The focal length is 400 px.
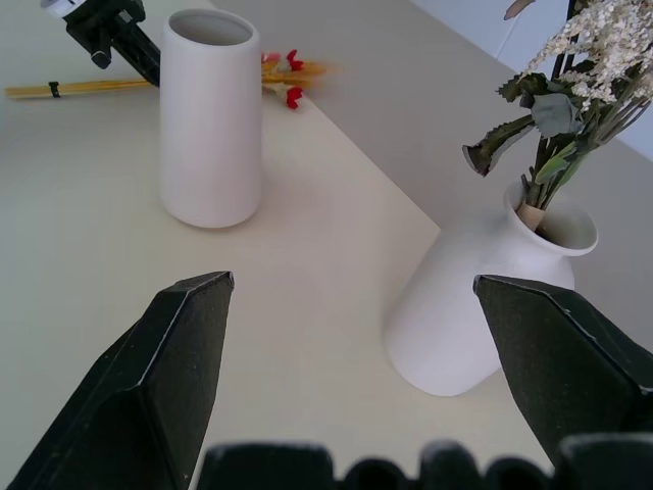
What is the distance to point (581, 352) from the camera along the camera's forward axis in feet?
0.218

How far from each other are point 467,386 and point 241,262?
0.598 feet

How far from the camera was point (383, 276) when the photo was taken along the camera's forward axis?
1.084 feet

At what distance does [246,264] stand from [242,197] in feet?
0.169

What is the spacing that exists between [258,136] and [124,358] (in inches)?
9.81

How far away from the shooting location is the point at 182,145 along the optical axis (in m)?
0.268

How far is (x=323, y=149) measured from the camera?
0.427m

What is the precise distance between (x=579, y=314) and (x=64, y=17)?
401 mm

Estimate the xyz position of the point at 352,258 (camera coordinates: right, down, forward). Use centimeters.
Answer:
(2.6, 1.2, 33.6)

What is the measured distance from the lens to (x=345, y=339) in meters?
0.284

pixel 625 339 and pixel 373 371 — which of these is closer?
pixel 625 339

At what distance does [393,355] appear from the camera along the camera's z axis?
0.902 feet

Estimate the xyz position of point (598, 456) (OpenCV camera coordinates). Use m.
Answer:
(0.033, 0.025, 0.048)

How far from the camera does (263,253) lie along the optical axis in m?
0.317

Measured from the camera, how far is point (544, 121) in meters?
0.154

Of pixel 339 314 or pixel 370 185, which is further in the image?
pixel 370 185

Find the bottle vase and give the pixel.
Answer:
(476,309)

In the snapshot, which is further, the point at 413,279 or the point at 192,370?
the point at 413,279

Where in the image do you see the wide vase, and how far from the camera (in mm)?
(209, 113), 248 mm
